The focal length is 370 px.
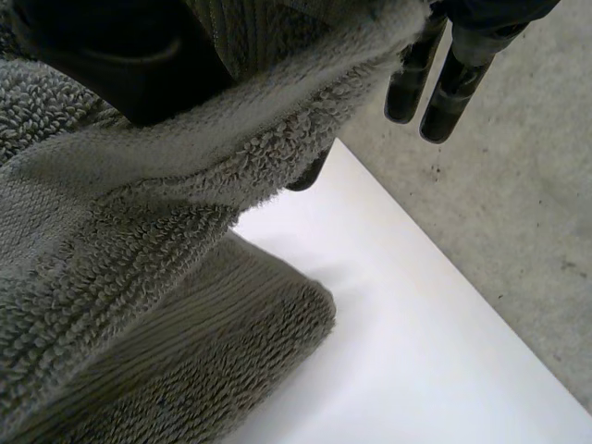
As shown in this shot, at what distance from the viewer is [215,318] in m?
0.154

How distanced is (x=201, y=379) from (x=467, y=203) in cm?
48.2

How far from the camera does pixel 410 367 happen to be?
13.66 inches

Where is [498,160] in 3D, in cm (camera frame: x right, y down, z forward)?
(27.8, -7.9, 49.0)

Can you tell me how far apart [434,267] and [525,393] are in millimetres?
172

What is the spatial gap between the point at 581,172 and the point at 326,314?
43.9cm

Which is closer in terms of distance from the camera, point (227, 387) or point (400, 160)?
point (227, 387)

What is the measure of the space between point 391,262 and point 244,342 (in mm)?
333

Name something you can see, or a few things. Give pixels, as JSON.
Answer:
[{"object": "cloth", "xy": [139, 277]}]

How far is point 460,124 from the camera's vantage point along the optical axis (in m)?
0.514

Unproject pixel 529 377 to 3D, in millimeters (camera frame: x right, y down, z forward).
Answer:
(283, 190, 431)

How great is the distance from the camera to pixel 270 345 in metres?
0.150

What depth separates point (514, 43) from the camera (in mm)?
471

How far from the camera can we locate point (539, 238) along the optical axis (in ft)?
1.528

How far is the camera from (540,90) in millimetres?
457

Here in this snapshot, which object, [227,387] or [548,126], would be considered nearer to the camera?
[227,387]

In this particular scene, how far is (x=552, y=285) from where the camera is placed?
0.460 metres

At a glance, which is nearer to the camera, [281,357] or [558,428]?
[281,357]
